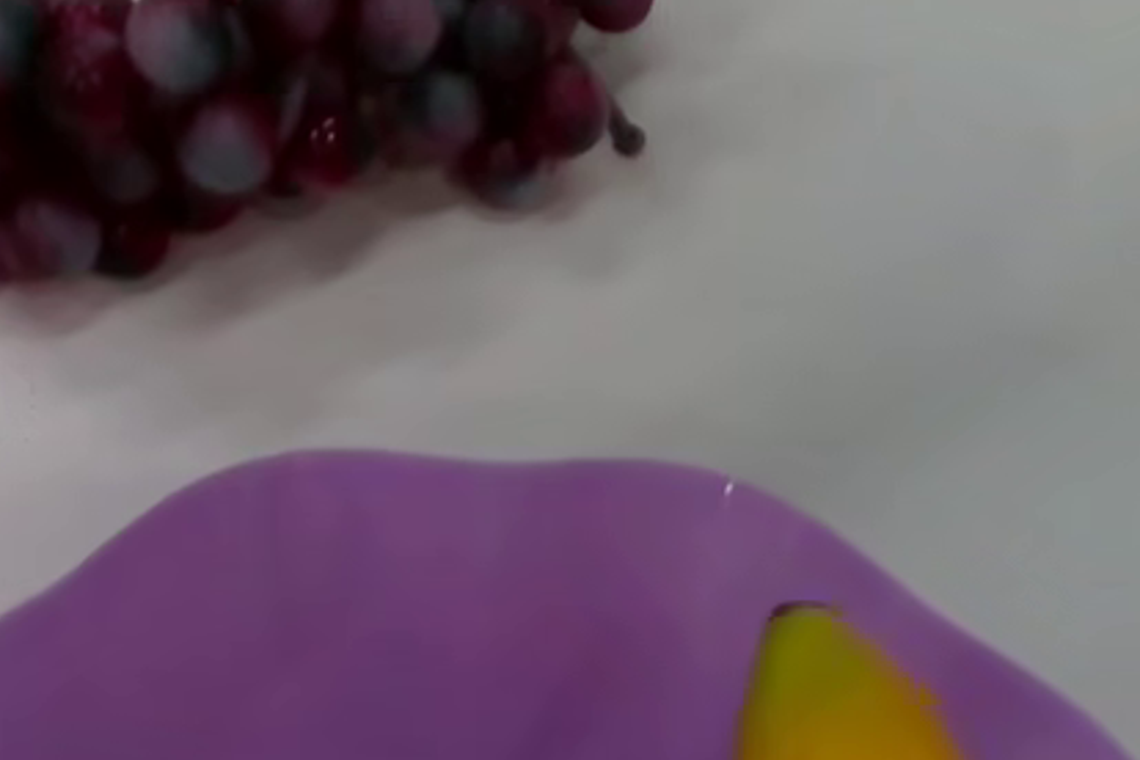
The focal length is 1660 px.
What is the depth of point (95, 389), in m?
0.312
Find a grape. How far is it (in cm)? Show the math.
Location: (397, 15)
Opposite edges: (359, 20), (439, 20)
Span in the image = 439 - 359 = 80 px
True span ≈ 1.5 cm
Depth = focal length · true span / span in the image = 1660 · 1.5 / 80 = 31.1 cm
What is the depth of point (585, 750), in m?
0.270
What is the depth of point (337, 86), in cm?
31.0
